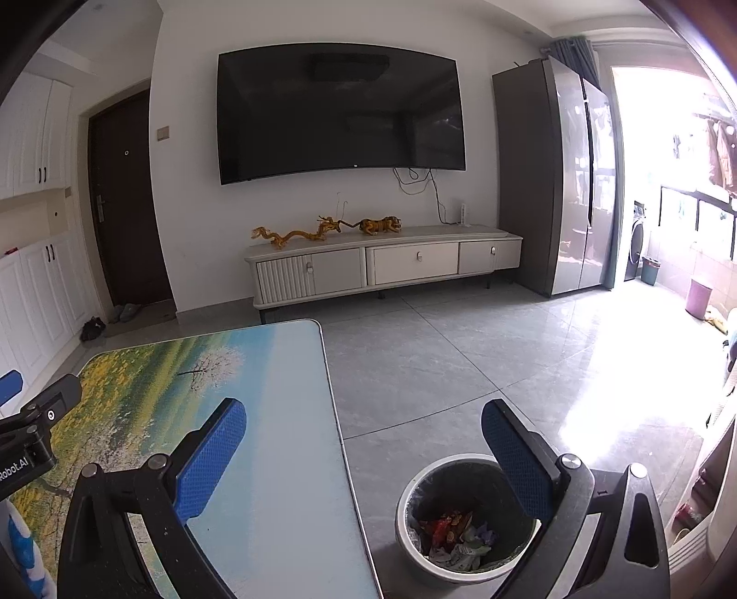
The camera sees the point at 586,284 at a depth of 177 cm.
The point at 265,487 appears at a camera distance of 23 cm.
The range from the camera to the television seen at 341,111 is 132 cm.
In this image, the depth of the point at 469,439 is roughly 79 cm.
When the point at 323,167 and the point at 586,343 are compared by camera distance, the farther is the point at 323,167.
